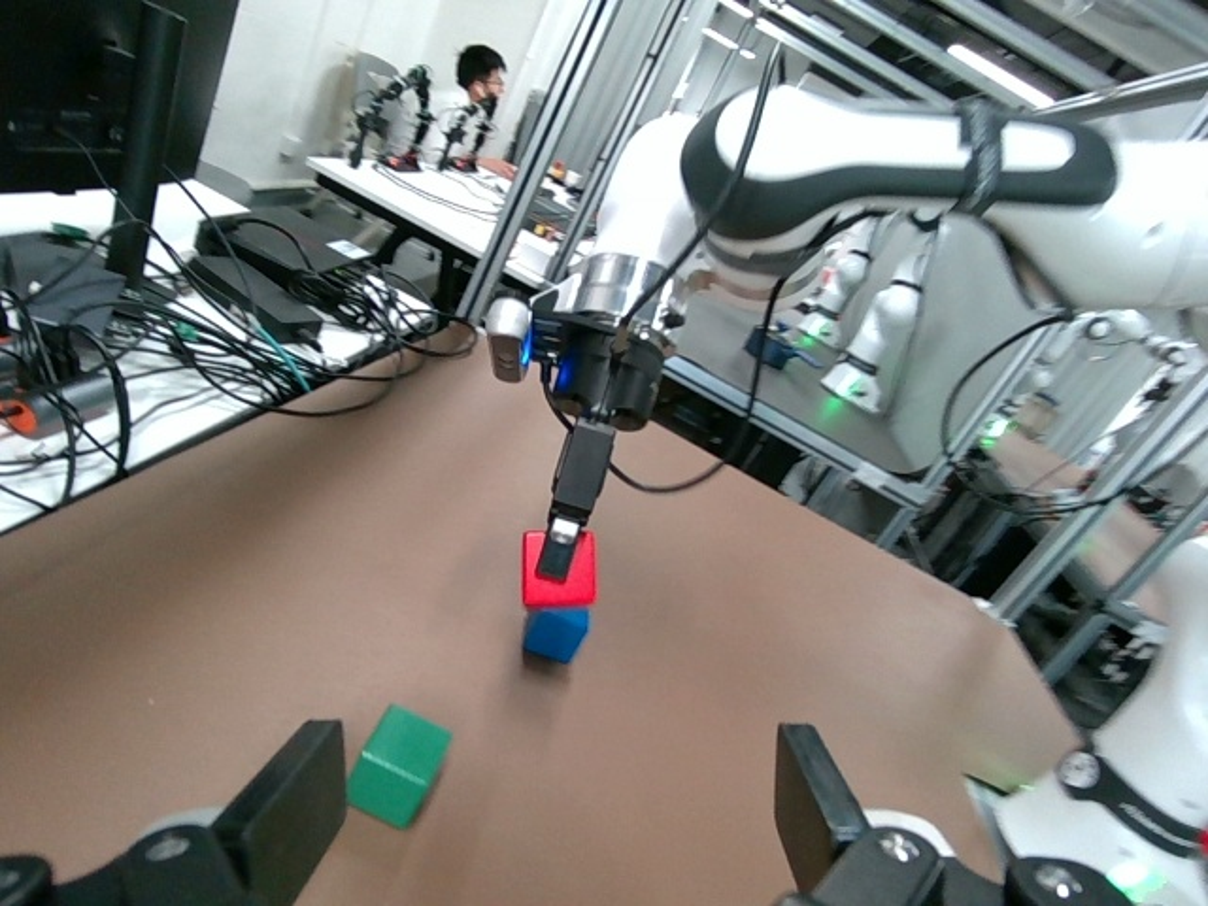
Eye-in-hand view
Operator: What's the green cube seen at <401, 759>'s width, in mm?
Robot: 49 millimetres
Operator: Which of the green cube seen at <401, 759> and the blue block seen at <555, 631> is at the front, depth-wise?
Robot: I'd say the green cube.
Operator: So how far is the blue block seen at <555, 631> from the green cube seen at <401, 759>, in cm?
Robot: My estimate is 24.1 centimetres.
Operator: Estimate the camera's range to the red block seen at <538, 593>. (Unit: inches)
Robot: Its depth is about 22.7 inches.
